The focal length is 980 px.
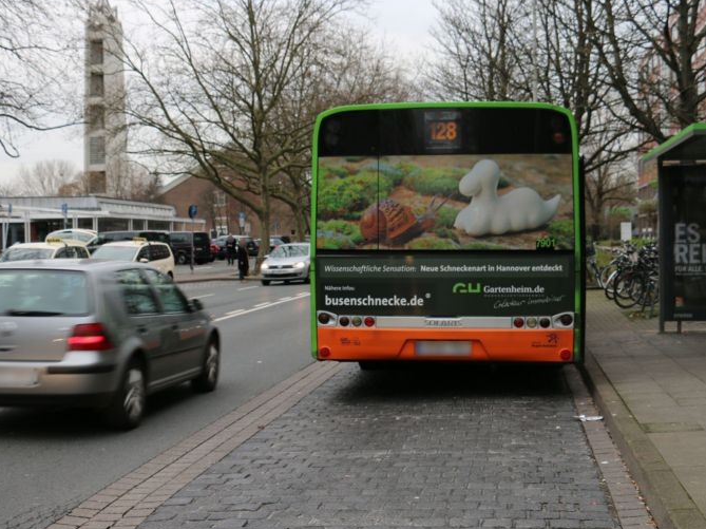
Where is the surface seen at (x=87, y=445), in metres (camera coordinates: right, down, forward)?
(-2.05, 1.39, 7.59)

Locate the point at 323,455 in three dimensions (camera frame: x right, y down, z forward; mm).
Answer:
(-215, 1394, 7143)

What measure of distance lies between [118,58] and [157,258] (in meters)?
12.8

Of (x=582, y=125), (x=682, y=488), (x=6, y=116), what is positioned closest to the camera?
(x=682, y=488)

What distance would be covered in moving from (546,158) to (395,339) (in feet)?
7.37

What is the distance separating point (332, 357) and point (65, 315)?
110 inches

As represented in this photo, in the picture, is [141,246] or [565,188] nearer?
[565,188]

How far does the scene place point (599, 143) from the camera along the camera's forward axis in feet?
105

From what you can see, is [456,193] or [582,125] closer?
[456,193]

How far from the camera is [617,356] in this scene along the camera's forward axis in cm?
1199

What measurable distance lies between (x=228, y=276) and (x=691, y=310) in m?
31.6

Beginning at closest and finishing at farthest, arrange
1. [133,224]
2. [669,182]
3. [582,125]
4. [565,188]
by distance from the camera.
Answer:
[565,188] → [669,182] → [582,125] → [133,224]

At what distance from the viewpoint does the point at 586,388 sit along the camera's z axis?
34.4 feet

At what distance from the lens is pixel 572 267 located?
9.23 m

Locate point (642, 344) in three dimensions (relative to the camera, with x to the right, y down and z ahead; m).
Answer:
(3.90, 1.08, 13.13)

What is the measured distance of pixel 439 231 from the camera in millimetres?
9284

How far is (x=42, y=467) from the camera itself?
682 centimetres

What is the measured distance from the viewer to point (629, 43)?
1715 centimetres

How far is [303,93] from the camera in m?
49.1

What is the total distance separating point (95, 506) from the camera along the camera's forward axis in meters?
5.76

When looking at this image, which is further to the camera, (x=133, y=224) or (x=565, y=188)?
(x=133, y=224)

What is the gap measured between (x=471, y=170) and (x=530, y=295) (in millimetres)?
1312

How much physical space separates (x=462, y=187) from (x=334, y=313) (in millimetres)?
1738
